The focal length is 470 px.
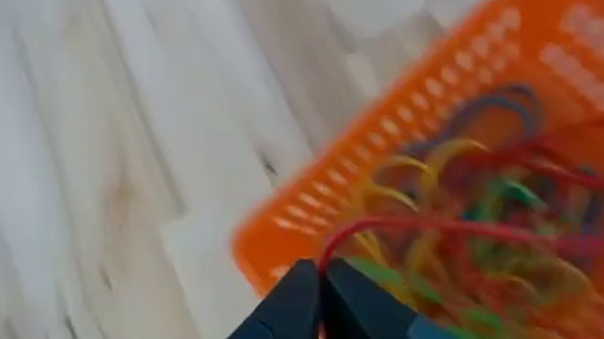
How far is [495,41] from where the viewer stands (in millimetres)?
180

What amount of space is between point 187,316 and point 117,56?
0.526 feet

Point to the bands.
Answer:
(497, 246)

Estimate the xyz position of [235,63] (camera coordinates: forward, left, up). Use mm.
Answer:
(255, 36, 57)

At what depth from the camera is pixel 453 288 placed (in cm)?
18.2

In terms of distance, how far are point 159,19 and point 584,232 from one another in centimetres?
24.1

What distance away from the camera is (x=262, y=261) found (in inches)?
7.09

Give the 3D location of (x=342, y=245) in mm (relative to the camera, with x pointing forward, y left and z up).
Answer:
(201, -17, -33)

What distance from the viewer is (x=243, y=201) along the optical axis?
0.241m

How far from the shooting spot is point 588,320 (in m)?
0.172

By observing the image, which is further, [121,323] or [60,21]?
[60,21]

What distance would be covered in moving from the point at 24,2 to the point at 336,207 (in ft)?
0.887

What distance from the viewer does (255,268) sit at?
0.173 meters

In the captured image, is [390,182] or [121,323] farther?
[121,323]

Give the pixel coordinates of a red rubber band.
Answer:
(456, 226)

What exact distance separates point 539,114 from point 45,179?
27.5cm

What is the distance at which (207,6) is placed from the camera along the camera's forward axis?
0.875ft

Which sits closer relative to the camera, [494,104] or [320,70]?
[494,104]

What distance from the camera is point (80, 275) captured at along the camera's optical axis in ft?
0.883
